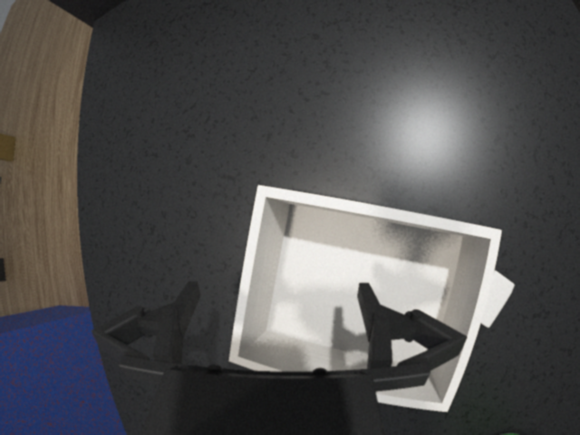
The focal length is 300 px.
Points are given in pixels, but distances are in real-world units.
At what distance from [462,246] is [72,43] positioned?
271.2 cm

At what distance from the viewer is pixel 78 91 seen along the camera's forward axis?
5.075 feet

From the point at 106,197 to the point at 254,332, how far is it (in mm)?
207

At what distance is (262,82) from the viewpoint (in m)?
0.228

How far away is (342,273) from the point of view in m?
0.204

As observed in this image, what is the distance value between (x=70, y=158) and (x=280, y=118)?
1.917 metres

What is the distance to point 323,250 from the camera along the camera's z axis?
208mm

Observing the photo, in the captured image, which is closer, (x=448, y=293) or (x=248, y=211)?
(x=448, y=293)

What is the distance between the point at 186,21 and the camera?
0.254 meters

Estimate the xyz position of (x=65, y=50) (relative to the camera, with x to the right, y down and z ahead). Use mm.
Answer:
(-1782, -1329, 1662)

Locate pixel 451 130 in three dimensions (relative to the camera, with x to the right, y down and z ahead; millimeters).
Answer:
(117, -62, 189)

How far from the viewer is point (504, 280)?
0.542 feet

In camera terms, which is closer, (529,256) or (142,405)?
(529,256)

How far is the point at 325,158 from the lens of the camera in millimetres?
213

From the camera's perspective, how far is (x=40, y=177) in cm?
162.8

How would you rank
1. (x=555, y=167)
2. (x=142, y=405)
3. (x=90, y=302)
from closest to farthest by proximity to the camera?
(x=555, y=167) → (x=142, y=405) → (x=90, y=302)

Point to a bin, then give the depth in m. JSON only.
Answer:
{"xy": [326, 271], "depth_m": 0.207}

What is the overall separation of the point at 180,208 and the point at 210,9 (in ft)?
0.668

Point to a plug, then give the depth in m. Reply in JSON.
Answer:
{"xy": [495, 301], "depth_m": 0.166}
